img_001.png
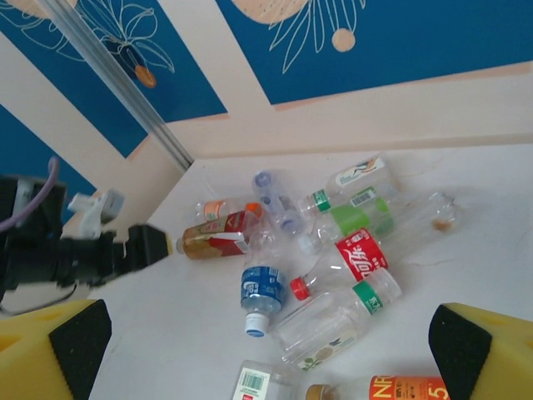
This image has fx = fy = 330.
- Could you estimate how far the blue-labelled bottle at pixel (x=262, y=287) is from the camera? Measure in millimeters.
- roughly 451 mm
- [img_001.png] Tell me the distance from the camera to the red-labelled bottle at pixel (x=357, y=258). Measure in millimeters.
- roughly 414 mm
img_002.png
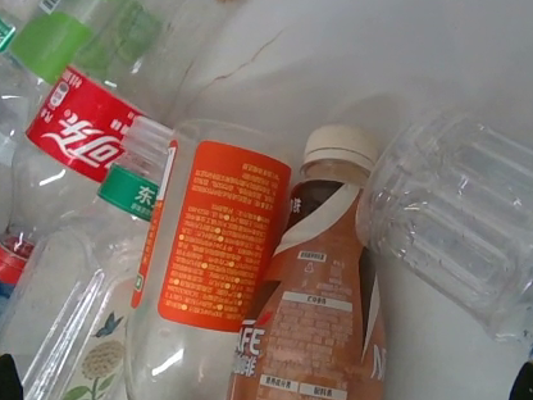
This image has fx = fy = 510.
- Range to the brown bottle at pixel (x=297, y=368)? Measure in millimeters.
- roughly 173 mm
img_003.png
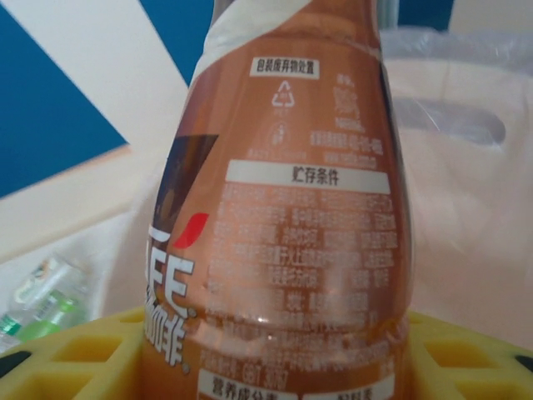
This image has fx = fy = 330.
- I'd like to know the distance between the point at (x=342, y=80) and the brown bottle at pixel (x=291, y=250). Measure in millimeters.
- roughly 35 mm
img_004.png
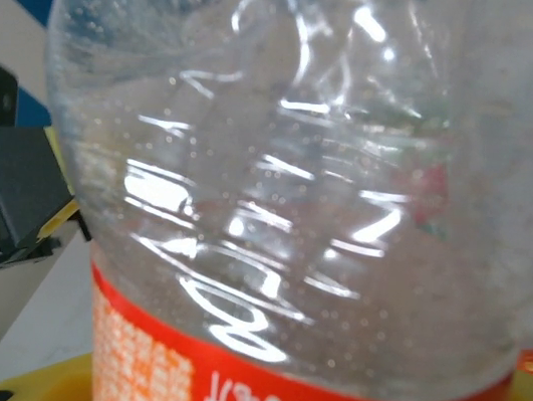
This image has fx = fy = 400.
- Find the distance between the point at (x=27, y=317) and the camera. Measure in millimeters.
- roughly 653 mm
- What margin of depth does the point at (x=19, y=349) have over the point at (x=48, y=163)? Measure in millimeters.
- roughly 420 mm
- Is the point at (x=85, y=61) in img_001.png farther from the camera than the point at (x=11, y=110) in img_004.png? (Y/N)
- Y
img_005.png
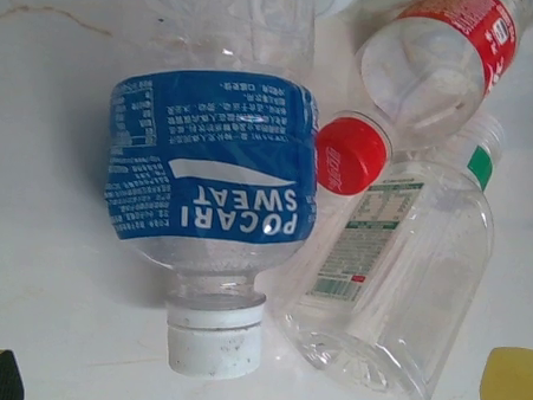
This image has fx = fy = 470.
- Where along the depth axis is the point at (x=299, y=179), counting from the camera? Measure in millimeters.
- roughly 133 mm
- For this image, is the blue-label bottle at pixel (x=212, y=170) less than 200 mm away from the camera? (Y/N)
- Y
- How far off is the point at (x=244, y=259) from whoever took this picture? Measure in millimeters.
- roughly 131 mm
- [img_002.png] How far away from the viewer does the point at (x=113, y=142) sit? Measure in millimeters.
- roughly 261 mm
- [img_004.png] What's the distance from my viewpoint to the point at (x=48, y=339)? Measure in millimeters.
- roughly 591 mm
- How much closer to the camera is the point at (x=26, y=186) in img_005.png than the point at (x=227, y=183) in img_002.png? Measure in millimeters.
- 67 mm
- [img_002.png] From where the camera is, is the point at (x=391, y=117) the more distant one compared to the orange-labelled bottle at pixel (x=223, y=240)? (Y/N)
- Y
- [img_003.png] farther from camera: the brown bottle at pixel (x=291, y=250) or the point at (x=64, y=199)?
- the point at (x=64, y=199)
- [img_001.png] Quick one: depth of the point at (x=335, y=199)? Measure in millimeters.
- roughly 519 mm
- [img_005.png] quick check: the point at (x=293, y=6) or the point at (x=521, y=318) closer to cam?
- the point at (x=293, y=6)
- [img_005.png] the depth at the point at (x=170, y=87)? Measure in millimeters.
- roughly 121 mm
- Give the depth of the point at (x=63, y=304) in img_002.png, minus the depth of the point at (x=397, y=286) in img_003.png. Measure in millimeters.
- 176 mm
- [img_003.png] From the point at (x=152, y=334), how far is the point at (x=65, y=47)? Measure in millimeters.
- roughly 426 mm
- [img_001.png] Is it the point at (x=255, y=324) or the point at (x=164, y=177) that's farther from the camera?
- the point at (x=164, y=177)
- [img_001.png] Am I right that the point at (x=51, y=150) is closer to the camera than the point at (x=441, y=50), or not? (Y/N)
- N
